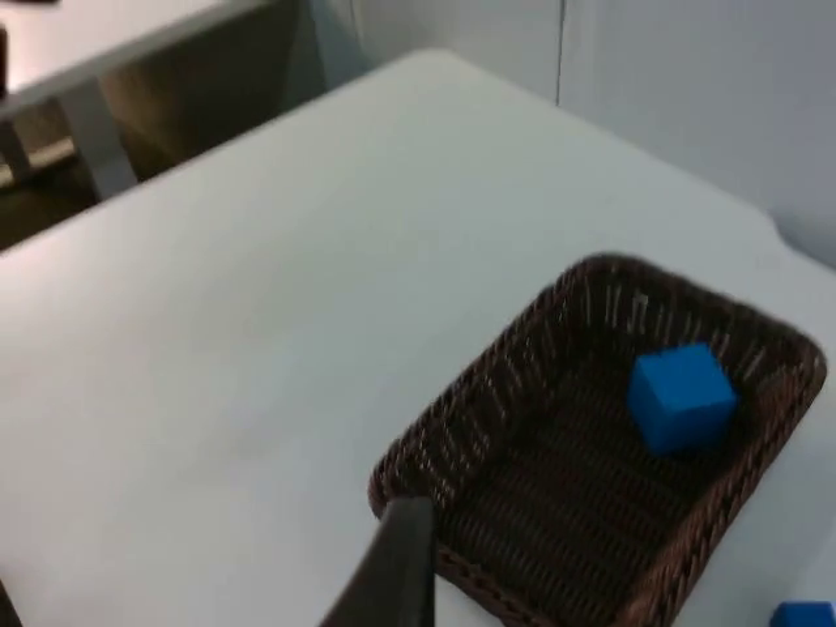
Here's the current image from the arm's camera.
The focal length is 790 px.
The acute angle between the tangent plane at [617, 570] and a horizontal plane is 1 degree.
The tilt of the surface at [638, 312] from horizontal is 69 degrees.
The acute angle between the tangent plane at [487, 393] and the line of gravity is 18 degrees.
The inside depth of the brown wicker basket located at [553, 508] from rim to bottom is 2.3 inches.
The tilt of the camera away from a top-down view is 45 degrees.
